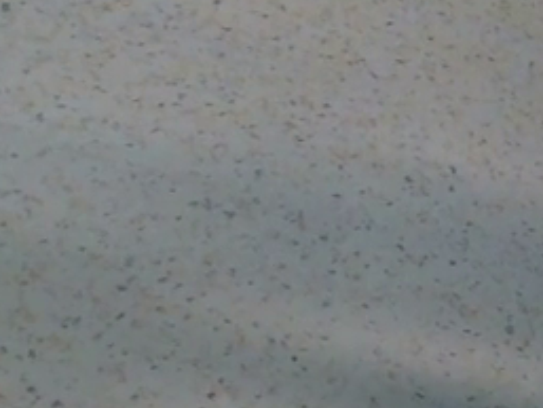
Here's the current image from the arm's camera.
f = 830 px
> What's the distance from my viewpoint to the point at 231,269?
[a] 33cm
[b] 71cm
[a] 33cm
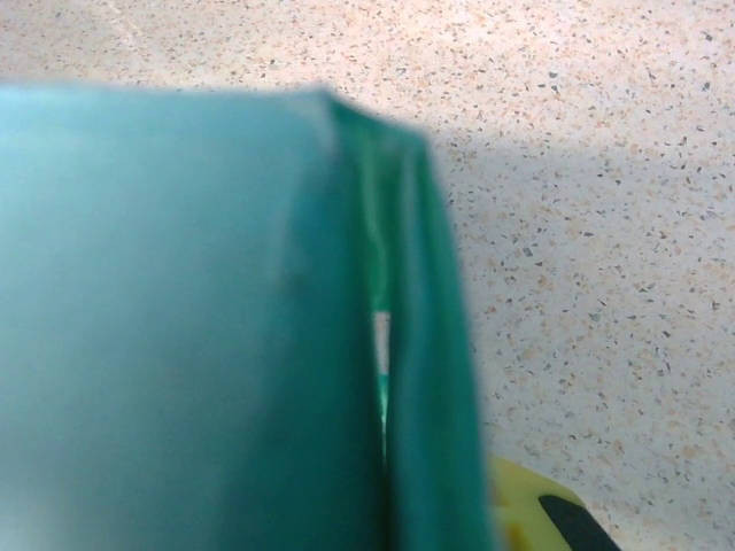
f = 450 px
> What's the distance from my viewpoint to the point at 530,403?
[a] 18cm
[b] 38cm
[a] 18cm
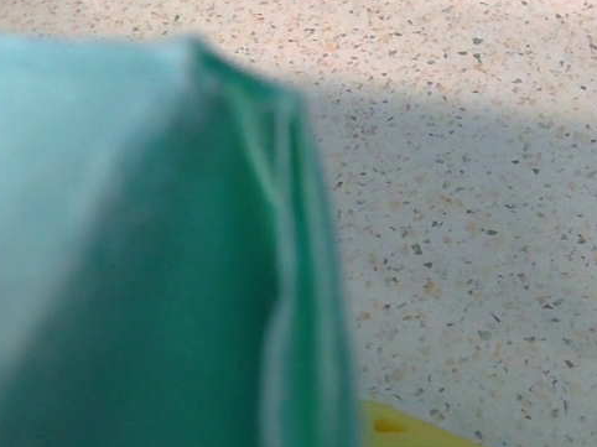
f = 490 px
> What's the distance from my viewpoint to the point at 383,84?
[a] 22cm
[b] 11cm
[a] 22cm
